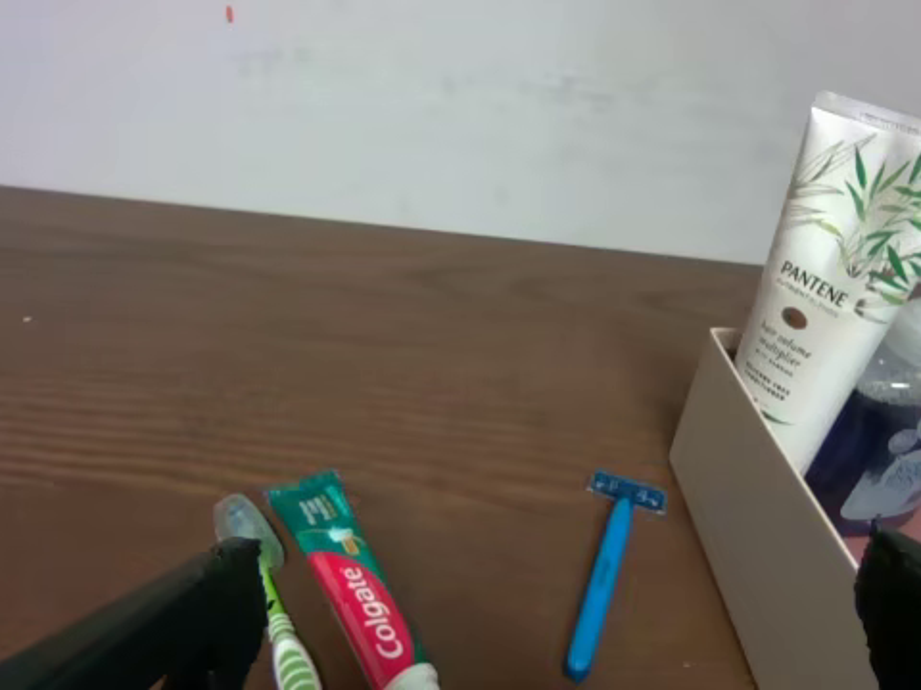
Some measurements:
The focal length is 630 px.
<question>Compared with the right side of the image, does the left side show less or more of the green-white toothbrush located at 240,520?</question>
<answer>more</answer>
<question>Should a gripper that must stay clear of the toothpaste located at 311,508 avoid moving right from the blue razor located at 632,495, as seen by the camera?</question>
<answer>no</answer>
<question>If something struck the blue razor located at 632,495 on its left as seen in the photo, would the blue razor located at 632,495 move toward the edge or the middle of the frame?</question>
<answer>the edge</answer>
